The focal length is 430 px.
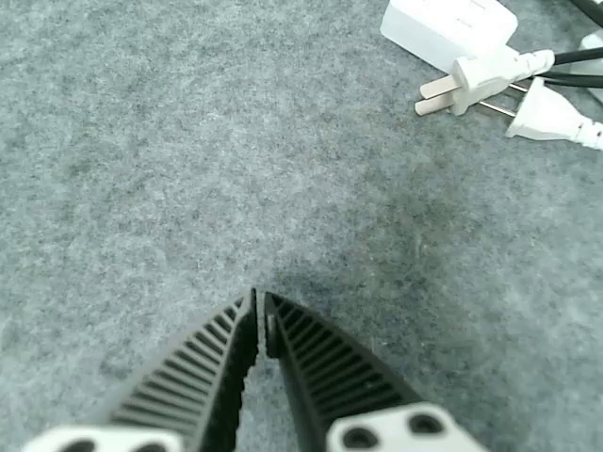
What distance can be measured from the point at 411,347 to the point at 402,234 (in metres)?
0.041

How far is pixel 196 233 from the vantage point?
0.162 metres

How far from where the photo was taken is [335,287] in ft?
0.523

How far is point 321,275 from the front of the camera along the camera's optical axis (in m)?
0.161

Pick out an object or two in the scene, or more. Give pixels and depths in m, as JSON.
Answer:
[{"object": "socket", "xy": [449, 25], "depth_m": 0.161}]

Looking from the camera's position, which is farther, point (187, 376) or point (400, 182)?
point (400, 182)

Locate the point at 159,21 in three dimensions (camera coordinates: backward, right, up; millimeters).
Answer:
(-178, -54, 84)

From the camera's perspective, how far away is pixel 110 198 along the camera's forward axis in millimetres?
164

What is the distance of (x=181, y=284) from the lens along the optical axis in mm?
159

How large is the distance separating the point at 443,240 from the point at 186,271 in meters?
0.098

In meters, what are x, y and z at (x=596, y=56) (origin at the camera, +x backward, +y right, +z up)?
(-0.160, 0.114, 0.062)

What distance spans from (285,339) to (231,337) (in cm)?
1.3

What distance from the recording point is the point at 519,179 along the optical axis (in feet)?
0.542

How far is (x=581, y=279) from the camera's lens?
160 mm

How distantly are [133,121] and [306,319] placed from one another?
0.110 meters

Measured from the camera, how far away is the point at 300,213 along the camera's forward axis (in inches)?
6.47

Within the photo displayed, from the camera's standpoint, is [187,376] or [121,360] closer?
[187,376]
